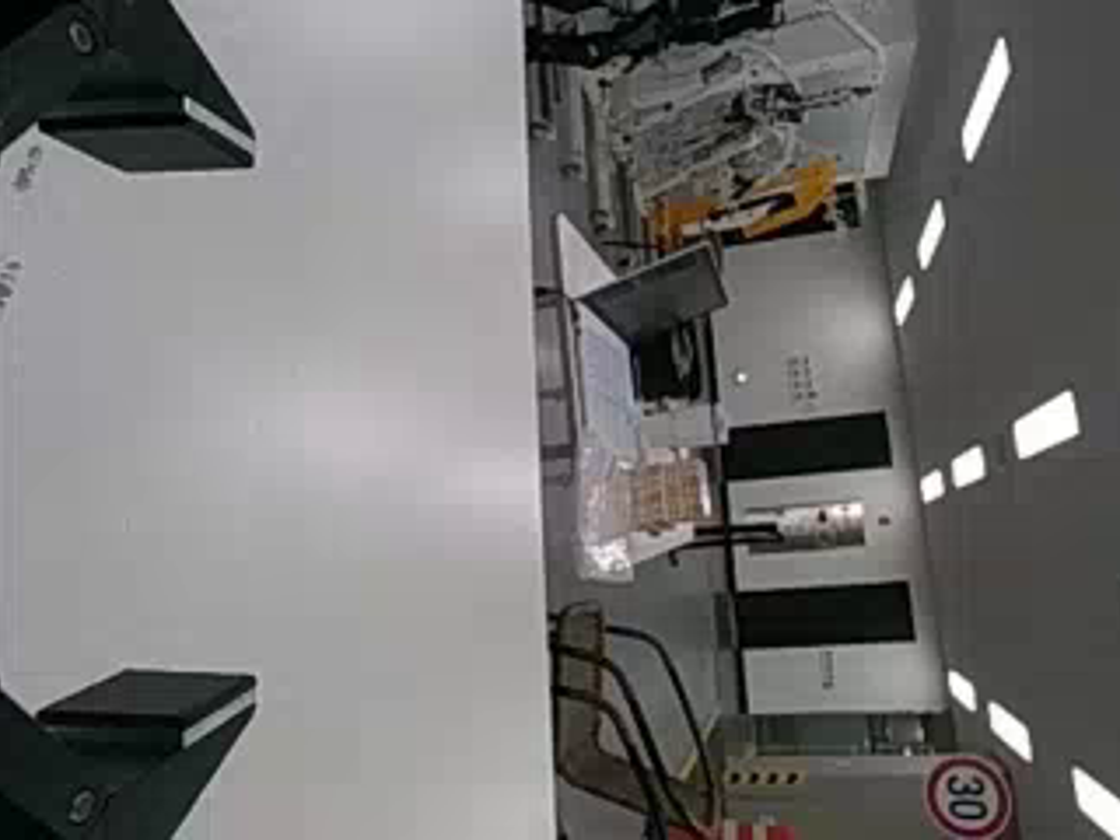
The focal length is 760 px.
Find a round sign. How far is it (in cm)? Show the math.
Position in the image: (967, 792)
Edges: (929, 798), (1009, 798)
Size in the image = 1009 - 929 = 80 px
Physical size ≈ 42.8 cm
Distance from the camera = focal length × physical size / size in the image = 760 × 42.8 / 80 = 406.6 cm
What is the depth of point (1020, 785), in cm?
653.4
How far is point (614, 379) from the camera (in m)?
1.439
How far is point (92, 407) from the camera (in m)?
0.235
